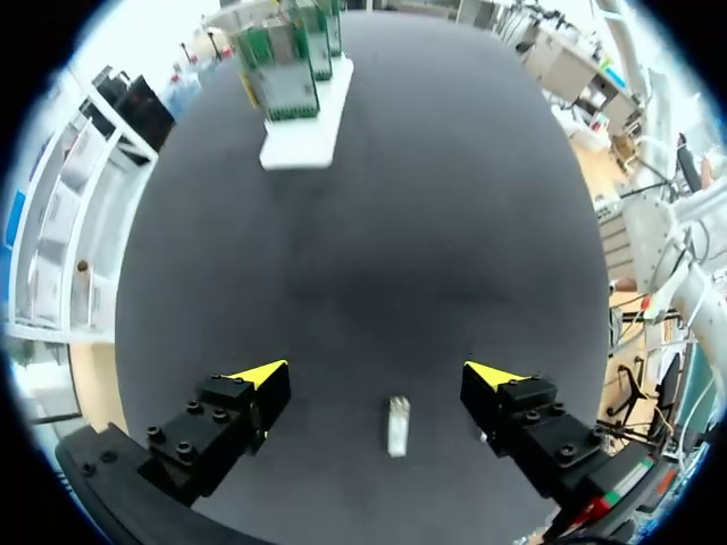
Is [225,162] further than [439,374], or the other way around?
[225,162]

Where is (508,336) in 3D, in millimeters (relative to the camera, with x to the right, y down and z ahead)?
(122, 54, 189)

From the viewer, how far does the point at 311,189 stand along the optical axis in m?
0.214

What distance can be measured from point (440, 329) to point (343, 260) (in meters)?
0.100

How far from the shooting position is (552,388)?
62mm

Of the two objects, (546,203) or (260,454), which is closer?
(260,454)

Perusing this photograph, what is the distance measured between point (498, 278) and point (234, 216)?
26.4 centimetres

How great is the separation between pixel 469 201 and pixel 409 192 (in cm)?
6.2

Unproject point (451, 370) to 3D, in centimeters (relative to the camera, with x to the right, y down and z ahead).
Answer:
(6.4, 7.8, 18.3)

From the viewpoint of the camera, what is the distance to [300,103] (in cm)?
17.1

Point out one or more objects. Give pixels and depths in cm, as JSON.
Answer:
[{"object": "module", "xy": [397, 427], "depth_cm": 17.0}]

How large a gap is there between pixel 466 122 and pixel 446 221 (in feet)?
0.525

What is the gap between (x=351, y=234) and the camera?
20.5 cm

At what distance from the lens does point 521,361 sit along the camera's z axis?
0.604 ft

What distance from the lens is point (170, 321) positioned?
0.593 ft

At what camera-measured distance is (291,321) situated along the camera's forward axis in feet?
0.618

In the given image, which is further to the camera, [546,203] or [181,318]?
[546,203]

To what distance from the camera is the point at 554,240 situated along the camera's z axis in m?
0.212
